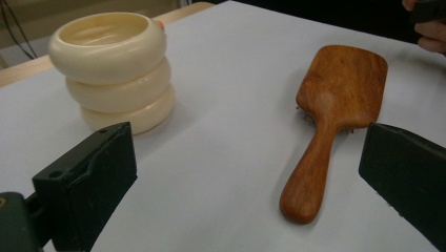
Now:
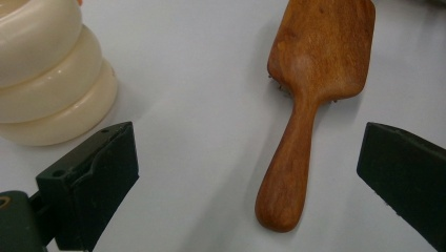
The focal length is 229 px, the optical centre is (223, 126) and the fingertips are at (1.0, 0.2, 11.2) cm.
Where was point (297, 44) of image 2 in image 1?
[321, 83]
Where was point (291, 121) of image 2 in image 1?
[314, 139]
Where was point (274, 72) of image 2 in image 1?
[301, 103]
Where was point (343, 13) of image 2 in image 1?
[360, 64]
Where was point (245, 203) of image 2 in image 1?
[271, 201]
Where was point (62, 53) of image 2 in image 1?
[151, 67]
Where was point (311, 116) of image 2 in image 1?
[331, 137]
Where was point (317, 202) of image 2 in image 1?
[333, 207]
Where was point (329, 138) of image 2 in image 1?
[346, 160]
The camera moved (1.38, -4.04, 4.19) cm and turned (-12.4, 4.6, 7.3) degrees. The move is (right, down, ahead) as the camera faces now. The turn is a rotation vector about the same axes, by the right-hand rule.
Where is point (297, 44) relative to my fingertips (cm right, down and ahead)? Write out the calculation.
Same point in image 1: (321, 83)
Lens distortion: small
Without the rotation = (321, 83) rotated by (12.4, -4.6, -7.3) degrees = (296, 19)
Shift in y = 19 − 44 = -25 px
Pixels from centre = 19 − 126 = -107 px
Depth = (focal length × move down − pixels from centre × move ahead) / shift = (229 × (-4.04) − (-107) × 4.19) / (-25) = (-925.16 − (-448.33)) / (-25) = -476.83 / (-25) = 19.1 cm
Right of the camera = (x − centre x) × depth / focal length = (297 − 223) × 19.1 / 229 = 6.2 cm
Down from the camera = (y − centre y) × depth / focal length = (44 − 126) × 19.1 / 229 = -6.8 cm
From the fingertips = (right, down, depth) − fingertips = (6.2, -6.8, 19.1) − (1.0, 0.2, 11.2) = (5.2, -7.0, 7.9) cm
Between the fingers? no
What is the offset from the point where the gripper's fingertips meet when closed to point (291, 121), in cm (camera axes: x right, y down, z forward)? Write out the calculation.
Same point in image 1: (314, 139)
Lens distortion: small
Without the rotation = (314, 139) rotated by (12.4, -4.6, -7.3) degrees = (292, 79)
Shift in y = 79 − 121 = -42 px
Pixels from centre = 79 − 126 = -47 px
Depth = (focal length × move down − pixels from centre × move ahead) / shift = (229 × (-4.04) − (-47) × 4.19) / (-42) = (-925.16 − (-196.93)) / (-42) = -728.23 / (-42) = 17.3 cm
Right of the camera = (x − centre x) × depth / focal length = (291 − 223) × 17.3 / 229 = 5.1 cm
Down from the camera = (y − centre y) × depth / focal length = (121 − 126) × 17.3 / 229 = -0.4 cm
From the fingertips = (right, down, depth) − fingertips = (5.1, -0.4, 17.3) − (1.0, 0.2, 11.2) = (4.1, -0.6, 6.1) cm
Between the fingers? no
